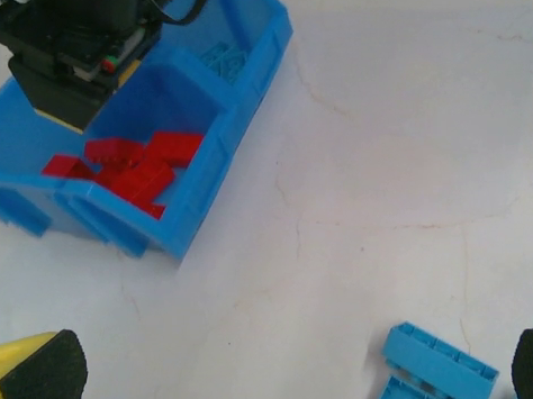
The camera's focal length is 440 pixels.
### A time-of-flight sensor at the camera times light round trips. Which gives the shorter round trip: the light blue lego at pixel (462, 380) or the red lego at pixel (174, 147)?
the light blue lego

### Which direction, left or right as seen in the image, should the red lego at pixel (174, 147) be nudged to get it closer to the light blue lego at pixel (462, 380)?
right

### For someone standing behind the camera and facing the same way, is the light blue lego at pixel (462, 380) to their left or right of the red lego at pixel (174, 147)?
right

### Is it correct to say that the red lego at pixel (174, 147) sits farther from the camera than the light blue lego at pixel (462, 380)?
yes

